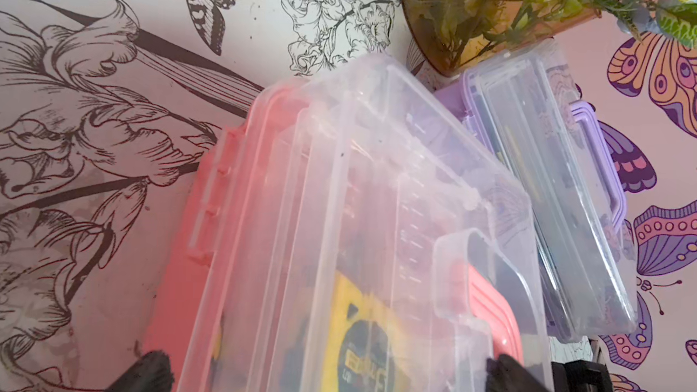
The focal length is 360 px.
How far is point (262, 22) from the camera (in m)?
0.266
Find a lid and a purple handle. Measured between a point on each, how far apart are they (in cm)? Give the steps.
Lid: at (551, 148), depth: about 31.7 cm
Purple handle: at (583, 114), depth: about 36.1 cm
Difference across the image: about 6.8 cm
Depth difference = 36.1 - 31.7 = 4.4 cm
Total distance = sqrt(difference across the image^2 + depth difference^2) = sqrt(6.8^2 + 4.4^2) = 8.1 cm
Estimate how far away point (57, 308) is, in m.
0.148
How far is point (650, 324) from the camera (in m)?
0.599
